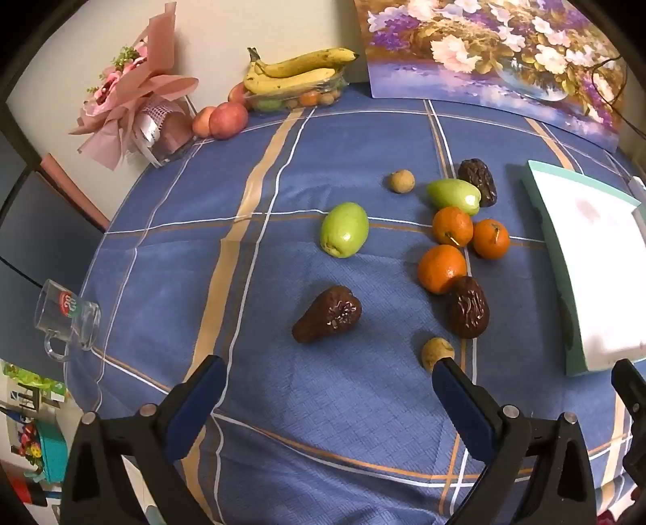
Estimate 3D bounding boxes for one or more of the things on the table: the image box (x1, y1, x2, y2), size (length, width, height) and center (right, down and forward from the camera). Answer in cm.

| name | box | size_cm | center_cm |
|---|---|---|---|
| dark brown date | [447, 276, 490, 339] | [3.8, 2.9, 3.3] | [10.0, 3.4, 15.3] |
| dark brown date | [292, 285, 362, 344] | [5.2, 2.9, 2.6] | [0.3, 4.3, 17.7] |

